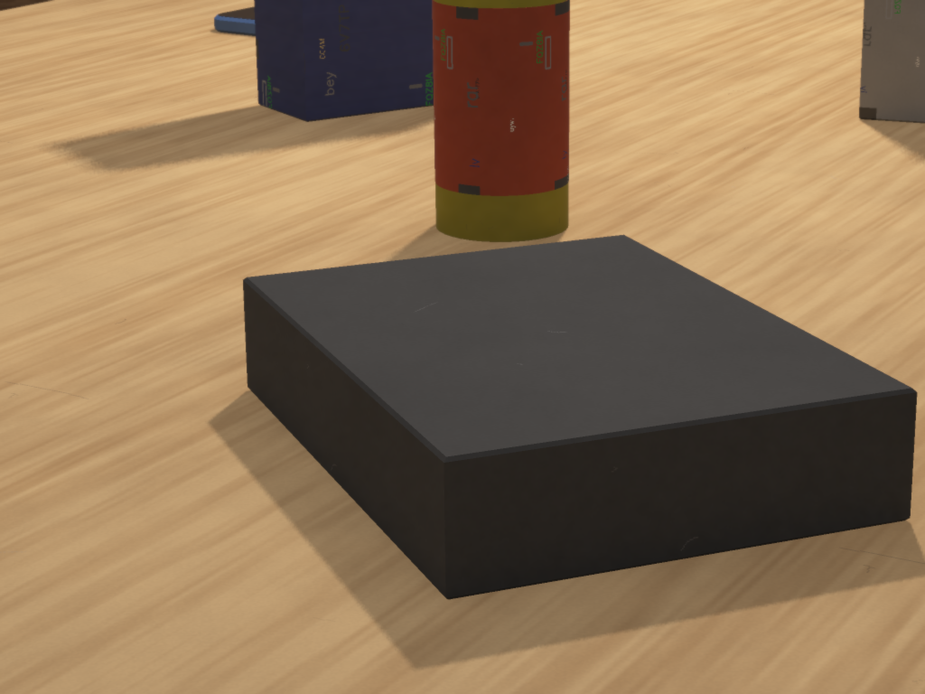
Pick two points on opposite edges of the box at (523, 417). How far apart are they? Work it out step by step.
True size ≈ 13.6 cm
Edge pixels: (300, 443), (892, 376)
Apparent size = √((892 − 300)² + (443 − 376)²) = 596 px
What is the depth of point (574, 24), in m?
1.084
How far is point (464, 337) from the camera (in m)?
0.476
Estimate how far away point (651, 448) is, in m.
0.420
